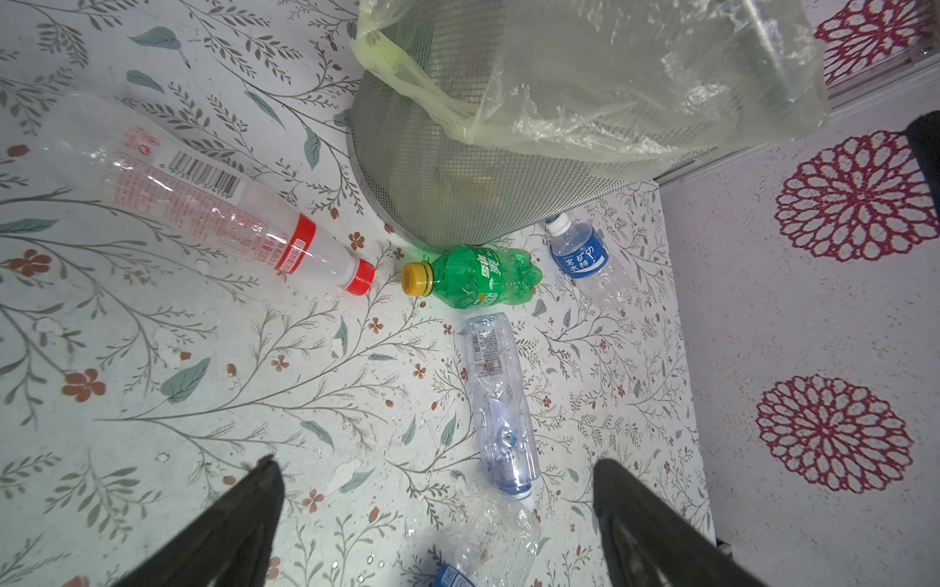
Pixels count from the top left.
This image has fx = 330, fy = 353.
**Question:** gripper aperture needed for the green bottle @ [475, 276]?
**Answer:** About 56 mm

**Question:** What depth would a depth sensor at the camera report for the blue-labelled bottle @ [579, 251]?
**Answer:** About 444 mm

